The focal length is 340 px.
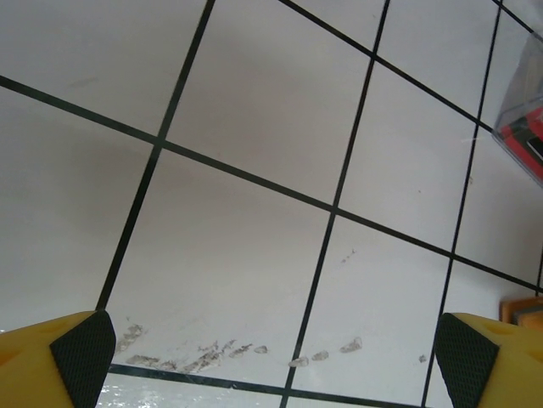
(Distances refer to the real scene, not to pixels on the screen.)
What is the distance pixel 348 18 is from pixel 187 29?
9.8 cm

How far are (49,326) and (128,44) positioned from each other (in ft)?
0.408

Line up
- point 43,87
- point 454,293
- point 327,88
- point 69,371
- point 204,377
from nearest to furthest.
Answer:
point 69,371
point 43,87
point 204,377
point 327,88
point 454,293

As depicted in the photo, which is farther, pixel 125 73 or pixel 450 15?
pixel 450 15

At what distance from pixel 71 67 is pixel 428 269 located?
0.225 metres

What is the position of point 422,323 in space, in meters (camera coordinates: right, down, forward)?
(0.097, 0.075, 0.213)

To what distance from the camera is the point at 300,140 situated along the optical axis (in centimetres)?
18.3

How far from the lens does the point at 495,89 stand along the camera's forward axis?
0.252m

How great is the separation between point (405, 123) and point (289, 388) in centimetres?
17.1

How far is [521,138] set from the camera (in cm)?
24.1

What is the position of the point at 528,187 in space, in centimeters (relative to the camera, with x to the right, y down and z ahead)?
(20.4, -1.5, 26.2)

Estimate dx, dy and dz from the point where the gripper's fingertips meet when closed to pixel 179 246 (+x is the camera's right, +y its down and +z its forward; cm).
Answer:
(-4.3, -1.5, 6.2)

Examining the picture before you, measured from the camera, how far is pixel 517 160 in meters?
0.256

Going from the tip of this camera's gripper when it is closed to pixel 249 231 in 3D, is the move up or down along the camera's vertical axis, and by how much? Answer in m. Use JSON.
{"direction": "up", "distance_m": 0.021}

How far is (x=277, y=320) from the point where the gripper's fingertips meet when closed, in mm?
84

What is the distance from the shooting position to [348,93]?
0.197 meters

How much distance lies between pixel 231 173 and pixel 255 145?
0.020 metres

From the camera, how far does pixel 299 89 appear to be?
0.604ft

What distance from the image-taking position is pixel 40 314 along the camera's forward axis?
13.3 centimetres

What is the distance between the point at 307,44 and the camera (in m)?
0.187

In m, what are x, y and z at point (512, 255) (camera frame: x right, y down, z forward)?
(0.184, 0.037, 0.251)

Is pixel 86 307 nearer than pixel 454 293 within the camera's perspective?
Yes

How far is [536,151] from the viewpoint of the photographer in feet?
0.808

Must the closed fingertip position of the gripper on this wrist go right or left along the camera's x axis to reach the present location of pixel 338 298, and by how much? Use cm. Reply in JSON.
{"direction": "right", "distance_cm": 3.7}

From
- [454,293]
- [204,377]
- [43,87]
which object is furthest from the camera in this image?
[454,293]

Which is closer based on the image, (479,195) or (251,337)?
(251,337)

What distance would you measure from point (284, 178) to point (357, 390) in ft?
0.420
